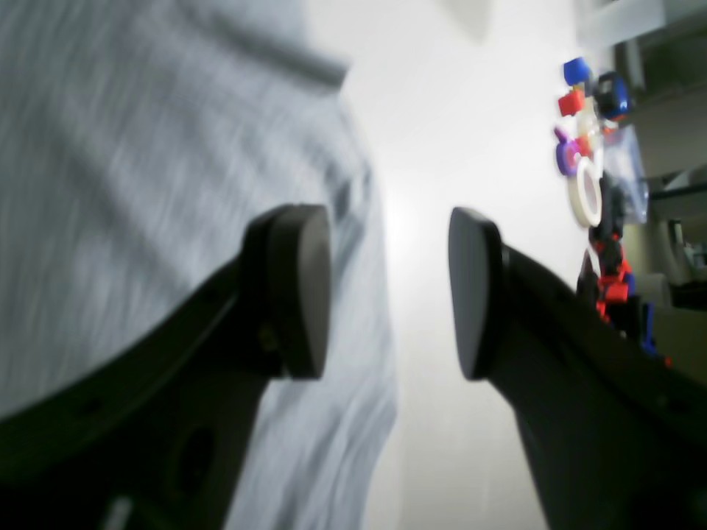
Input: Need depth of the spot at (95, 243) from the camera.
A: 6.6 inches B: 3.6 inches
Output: A
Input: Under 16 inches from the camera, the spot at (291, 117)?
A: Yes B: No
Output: A
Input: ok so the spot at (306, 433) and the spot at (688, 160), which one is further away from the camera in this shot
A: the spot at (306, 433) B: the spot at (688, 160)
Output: B
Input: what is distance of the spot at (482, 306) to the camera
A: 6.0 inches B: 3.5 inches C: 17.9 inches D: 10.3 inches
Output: B
